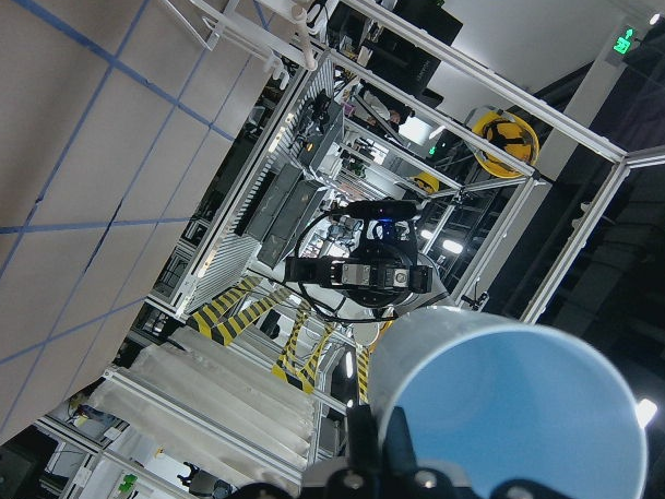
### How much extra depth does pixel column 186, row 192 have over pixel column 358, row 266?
70.8 cm

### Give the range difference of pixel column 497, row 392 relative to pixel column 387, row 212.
-36.2 cm

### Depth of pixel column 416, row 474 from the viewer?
11.2 cm

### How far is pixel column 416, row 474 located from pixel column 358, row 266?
37.8 cm

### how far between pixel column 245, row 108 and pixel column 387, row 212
80.9 cm

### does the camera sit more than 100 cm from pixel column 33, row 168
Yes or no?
no

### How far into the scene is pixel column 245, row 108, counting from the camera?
126.2 cm

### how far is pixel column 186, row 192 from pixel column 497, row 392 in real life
109.1 cm

